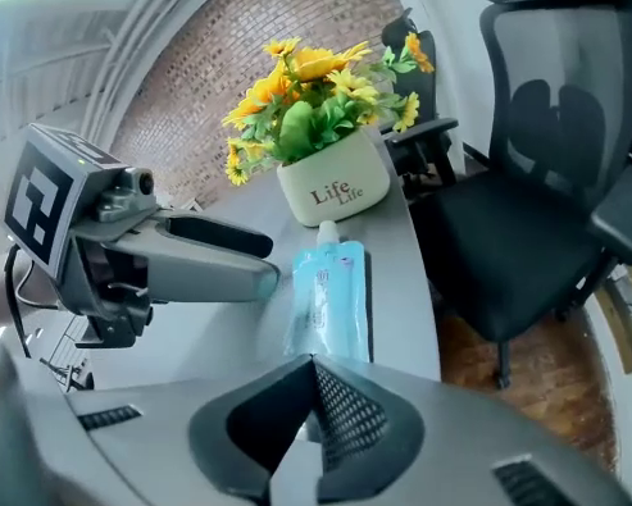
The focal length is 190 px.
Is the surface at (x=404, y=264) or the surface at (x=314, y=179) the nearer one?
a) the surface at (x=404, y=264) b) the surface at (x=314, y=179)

a

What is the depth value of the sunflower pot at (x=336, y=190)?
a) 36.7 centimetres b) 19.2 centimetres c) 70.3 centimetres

b

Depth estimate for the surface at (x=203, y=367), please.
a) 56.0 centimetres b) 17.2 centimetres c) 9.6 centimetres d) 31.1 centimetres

b

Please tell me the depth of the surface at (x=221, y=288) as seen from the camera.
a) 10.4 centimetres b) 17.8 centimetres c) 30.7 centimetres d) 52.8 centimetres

a

